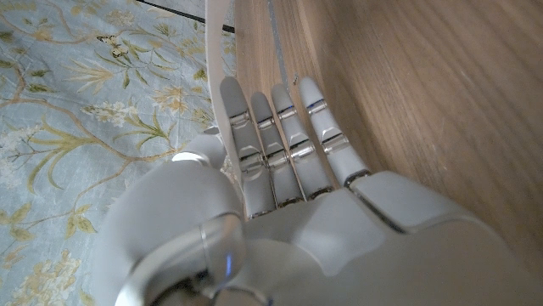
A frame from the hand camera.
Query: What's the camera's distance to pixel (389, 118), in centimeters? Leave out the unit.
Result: 17.7
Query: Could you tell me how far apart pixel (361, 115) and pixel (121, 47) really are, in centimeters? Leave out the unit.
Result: 68.2
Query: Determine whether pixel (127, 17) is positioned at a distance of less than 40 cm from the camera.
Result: no
